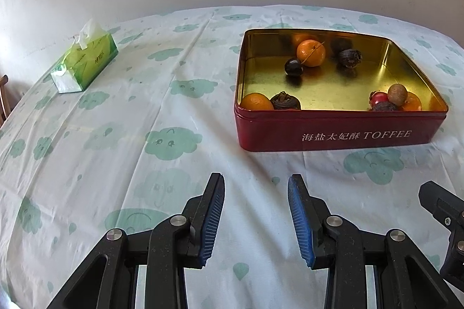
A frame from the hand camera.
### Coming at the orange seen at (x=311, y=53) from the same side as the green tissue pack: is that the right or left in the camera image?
Left.

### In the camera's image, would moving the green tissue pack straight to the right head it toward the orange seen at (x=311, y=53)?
Yes.

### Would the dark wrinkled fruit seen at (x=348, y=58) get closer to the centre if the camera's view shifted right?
Yes.

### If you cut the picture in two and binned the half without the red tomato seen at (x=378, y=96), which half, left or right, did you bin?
Left.

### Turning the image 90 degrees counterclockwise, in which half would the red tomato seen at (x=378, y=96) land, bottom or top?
Top.

